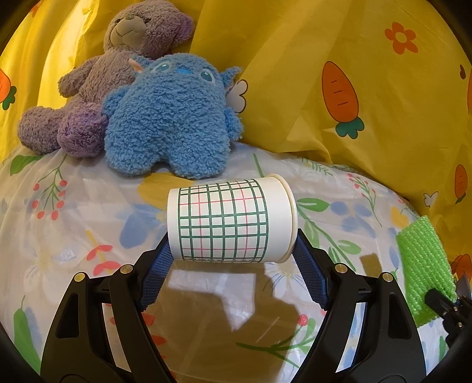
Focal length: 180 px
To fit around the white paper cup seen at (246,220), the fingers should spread 0.052m.
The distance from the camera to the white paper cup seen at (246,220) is 0.101m.
